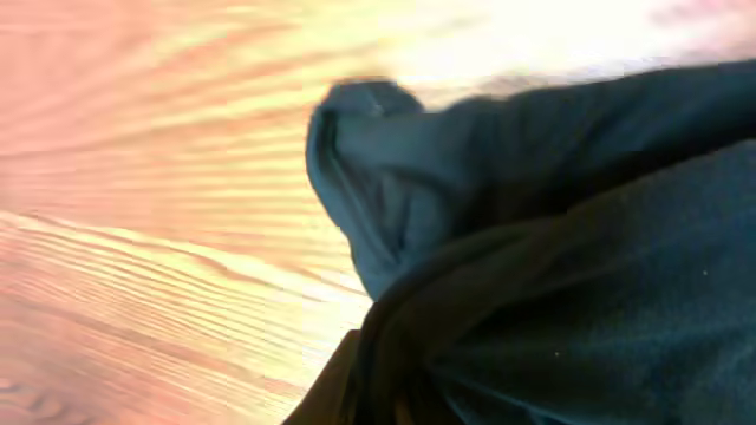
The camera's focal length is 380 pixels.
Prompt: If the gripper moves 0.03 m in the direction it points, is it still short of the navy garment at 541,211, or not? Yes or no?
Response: Yes

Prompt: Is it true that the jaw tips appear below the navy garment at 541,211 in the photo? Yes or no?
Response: Yes

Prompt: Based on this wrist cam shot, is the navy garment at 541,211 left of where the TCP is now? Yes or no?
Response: No

